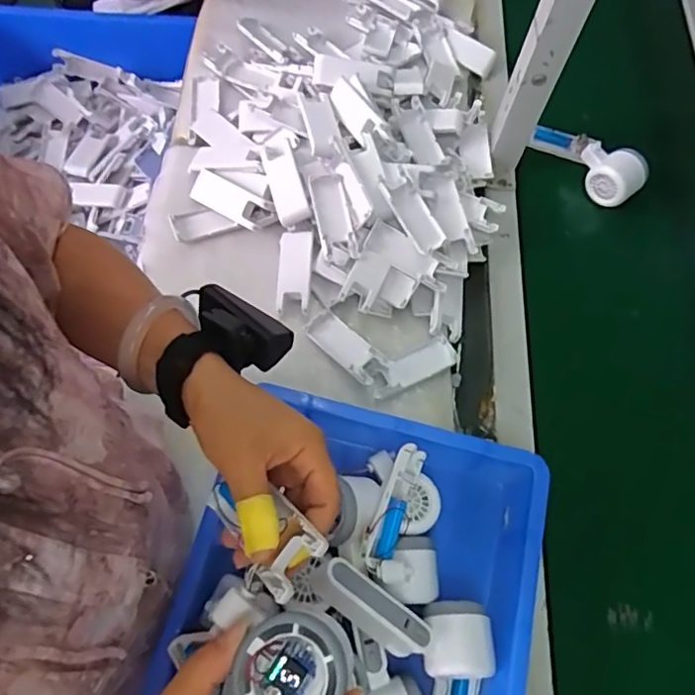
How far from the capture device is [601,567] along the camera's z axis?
29.32 inches

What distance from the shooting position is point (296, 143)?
674 mm

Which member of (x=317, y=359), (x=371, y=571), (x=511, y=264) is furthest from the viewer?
(x=511, y=264)

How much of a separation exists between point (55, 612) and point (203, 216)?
477 millimetres

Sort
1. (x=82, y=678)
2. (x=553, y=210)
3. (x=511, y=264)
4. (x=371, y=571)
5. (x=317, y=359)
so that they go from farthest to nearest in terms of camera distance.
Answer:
(x=553, y=210), (x=511, y=264), (x=317, y=359), (x=371, y=571), (x=82, y=678)

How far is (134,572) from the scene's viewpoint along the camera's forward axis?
348mm

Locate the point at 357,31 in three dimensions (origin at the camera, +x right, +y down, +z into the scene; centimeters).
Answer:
(1.5, -46.2, 82.8)

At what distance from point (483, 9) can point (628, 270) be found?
473 mm

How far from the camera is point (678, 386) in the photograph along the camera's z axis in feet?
2.366

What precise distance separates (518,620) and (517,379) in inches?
10.13

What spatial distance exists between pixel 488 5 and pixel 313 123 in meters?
0.421

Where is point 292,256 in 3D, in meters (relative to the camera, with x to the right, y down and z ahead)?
(-0.064, -0.106, 0.662)

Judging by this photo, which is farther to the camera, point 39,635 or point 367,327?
point 367,327

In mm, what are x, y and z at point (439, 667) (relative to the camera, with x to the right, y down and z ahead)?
(74, 260, 461)

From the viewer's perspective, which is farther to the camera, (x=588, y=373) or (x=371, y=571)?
(x=588, y=373)

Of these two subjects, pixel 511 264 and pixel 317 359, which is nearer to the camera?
pixel 317 359

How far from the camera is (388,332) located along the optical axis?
2.110 feet

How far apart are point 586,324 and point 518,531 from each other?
0.341 metres

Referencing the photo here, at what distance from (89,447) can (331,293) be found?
379 mm

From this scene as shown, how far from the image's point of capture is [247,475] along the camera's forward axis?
32.6 centimetres

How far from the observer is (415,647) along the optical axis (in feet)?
1.463

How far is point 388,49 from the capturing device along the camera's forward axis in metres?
0.791

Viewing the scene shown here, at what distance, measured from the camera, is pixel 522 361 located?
65.3cm
